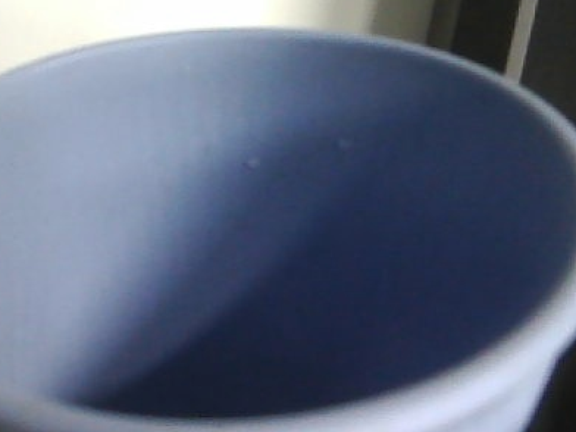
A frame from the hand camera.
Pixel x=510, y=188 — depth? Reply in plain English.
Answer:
Relative to the camera, pixel x=510, y=188 sits at a depth of 9.1 cm.
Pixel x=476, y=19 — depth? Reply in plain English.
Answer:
Relative to the camera, pixel x=476, y=19 sits at a depth of 29.4 cm.
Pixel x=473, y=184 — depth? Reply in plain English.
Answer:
Relative to the camera, pixel x=473, y=184 sits at a depth of 9.8 cm.
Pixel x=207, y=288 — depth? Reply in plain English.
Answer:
Relative to the camera, pixel x=207, y=288 sits at a depth of 12.8 cm.
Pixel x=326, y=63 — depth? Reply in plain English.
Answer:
Relative to the camera, pixel x=326, y=63 sits at a depth of 11.0 cm.
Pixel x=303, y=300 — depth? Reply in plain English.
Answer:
Relative to the camera, pixel x=303, y=300 sits at a depth of 12.8 cm.
